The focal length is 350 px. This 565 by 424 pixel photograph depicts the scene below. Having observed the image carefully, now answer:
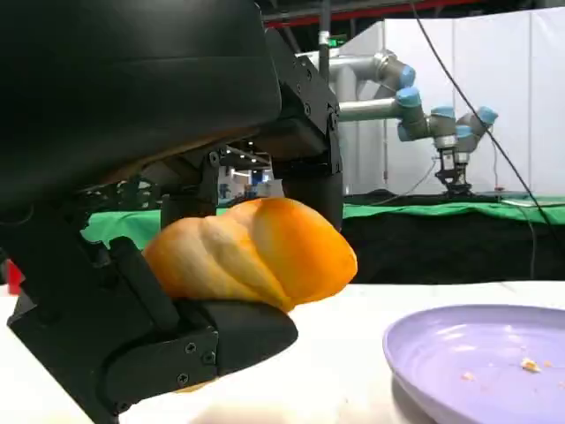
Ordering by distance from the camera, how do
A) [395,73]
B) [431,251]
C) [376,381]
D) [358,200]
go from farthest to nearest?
[395,73] > [358,200] > [431,251] > [376,381]

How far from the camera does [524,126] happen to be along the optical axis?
5.949 ft

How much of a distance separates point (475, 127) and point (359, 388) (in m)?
1.28

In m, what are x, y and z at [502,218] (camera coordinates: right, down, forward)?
(0.459, 0.011, 0.735)

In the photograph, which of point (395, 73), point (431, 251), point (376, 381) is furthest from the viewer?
point (395, 73)

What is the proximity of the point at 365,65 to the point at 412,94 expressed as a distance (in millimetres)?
611

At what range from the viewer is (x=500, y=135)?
6.016ft

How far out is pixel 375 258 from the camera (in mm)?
783

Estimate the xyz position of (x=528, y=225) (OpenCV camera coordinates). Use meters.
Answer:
(0.507, 0.026, 0.723)

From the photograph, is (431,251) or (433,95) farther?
(433,95)

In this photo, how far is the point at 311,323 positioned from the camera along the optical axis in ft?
1.13

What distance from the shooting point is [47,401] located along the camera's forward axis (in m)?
0.21

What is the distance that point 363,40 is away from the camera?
75.96 inches

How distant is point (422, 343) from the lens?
25.4 cm

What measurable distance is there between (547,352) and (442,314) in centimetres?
7.1

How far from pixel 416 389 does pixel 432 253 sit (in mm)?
645

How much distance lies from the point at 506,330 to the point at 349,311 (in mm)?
153

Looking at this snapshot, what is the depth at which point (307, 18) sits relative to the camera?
297.8 centimetres

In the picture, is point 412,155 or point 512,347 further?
point 412,155

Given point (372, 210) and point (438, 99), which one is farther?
point (438, 99)

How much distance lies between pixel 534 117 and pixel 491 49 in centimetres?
42.9

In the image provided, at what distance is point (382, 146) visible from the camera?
173.0 cm

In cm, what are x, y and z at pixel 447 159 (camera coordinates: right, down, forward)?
(55.1, -18.6, 119.4)
